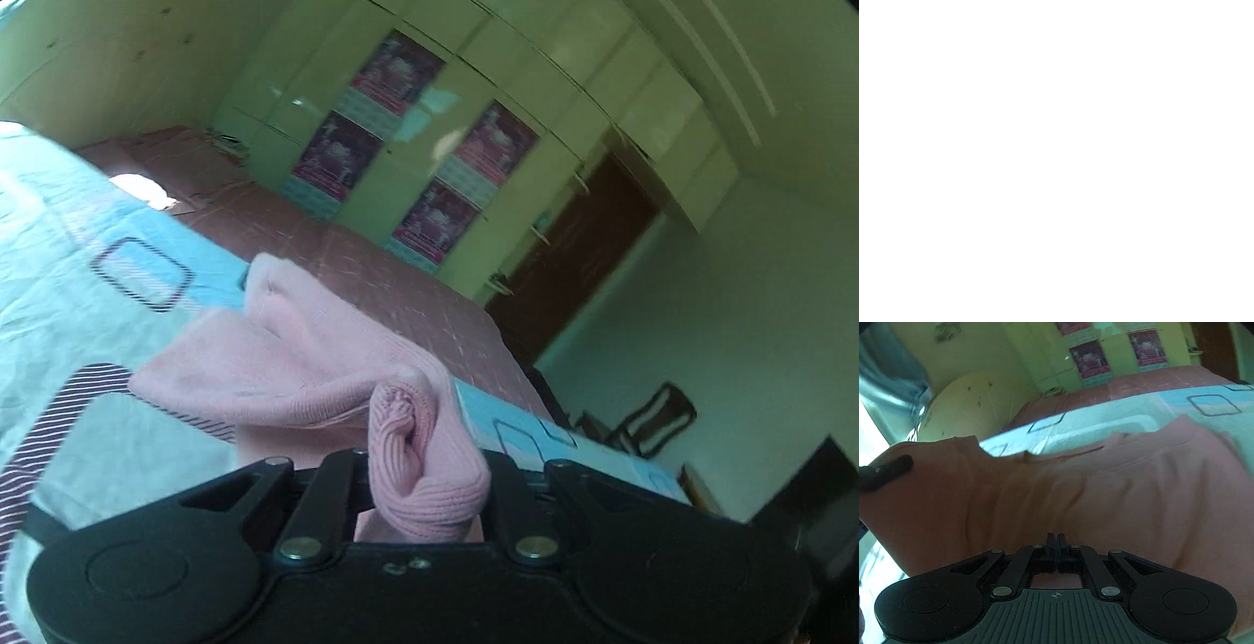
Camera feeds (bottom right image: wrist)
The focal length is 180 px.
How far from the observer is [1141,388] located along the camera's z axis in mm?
1021

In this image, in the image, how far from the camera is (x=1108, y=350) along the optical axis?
5.397 feet

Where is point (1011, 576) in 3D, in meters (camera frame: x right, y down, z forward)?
(-0.018, 0.033, 0.066)

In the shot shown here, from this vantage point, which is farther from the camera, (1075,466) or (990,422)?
(990,422)

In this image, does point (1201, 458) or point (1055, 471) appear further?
point (1055, 471)

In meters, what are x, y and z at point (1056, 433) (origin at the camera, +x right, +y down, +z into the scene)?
(-0.002, -0.133, 0.400)

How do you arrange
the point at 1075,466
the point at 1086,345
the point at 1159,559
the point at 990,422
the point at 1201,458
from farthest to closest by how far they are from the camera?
the point at 1086,345 > the point at 990,422 > the point at 1075,466 > the point at 1201,458 > the point at 1159,559

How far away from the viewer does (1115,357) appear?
1.686 metres

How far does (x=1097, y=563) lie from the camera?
0.253ft

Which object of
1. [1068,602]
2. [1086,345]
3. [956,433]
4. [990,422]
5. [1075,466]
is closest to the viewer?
[1068,602]

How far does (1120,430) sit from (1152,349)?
2.208 meters

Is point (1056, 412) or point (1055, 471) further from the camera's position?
point (1056, 412)

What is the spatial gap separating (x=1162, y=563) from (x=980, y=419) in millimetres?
1485

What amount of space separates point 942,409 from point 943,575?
4.270ft

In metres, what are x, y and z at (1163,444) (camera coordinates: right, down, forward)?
(0.148, -0.067, 0.219)

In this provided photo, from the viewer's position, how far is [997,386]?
4.832 ft

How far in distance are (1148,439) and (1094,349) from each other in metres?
2.202

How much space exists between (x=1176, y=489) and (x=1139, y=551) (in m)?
0.082

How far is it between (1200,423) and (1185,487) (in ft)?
0.530

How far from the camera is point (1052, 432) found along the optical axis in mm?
410

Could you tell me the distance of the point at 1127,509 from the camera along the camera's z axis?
0.180 m

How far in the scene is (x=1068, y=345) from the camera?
5.617ft

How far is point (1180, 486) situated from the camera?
166mm
